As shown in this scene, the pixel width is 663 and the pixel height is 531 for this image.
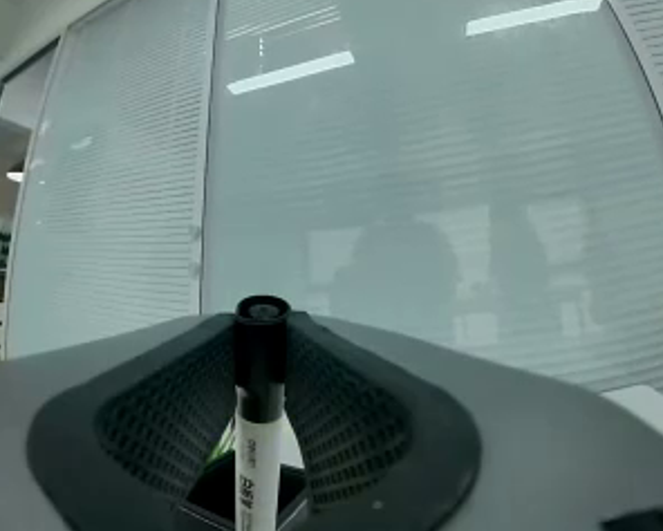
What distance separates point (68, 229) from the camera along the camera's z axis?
100.5 cm

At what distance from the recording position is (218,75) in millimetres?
831

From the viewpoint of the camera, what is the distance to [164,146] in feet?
2.890

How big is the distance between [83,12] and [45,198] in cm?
100.8

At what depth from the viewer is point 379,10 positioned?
69.0cm

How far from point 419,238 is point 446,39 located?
17.89 inches

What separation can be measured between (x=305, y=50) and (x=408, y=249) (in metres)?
0.559

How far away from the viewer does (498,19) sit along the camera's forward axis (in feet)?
2.010

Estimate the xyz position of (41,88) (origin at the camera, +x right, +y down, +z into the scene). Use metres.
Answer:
(-1.681, -0.921, 1.314)

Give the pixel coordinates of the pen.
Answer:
[256, 471]

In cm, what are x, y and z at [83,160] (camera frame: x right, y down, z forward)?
(-91.1, -33.8, 99.7)

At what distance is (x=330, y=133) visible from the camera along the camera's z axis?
0.734m

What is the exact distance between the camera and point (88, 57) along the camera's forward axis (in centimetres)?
104.6

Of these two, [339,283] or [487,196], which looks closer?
[487,196]

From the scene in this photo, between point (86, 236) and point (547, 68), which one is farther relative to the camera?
point (86, 236)

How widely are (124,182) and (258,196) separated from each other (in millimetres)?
509

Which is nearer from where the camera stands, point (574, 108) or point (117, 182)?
point (574, 108)

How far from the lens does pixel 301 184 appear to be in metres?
0.756
